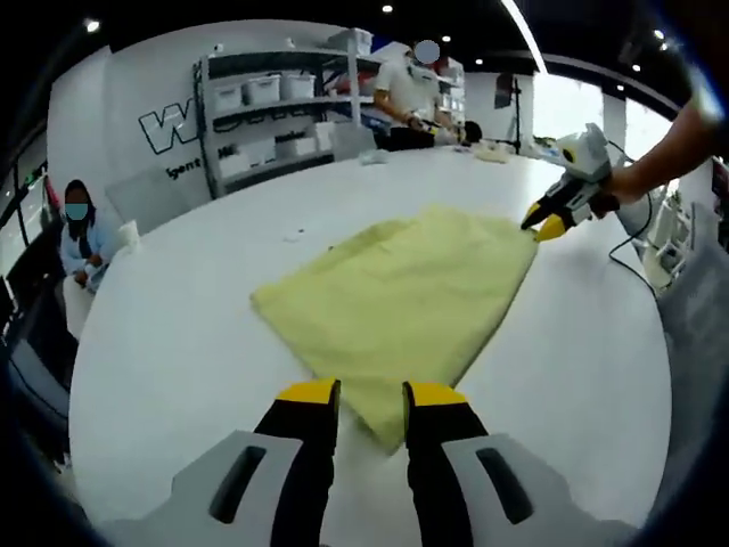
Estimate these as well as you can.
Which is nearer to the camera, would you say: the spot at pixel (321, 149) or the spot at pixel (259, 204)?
the spot at pixel (259, 204)
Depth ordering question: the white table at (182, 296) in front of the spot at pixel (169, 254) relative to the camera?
yes
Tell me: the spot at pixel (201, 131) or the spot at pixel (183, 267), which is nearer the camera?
the spot at pixel (183, 267)
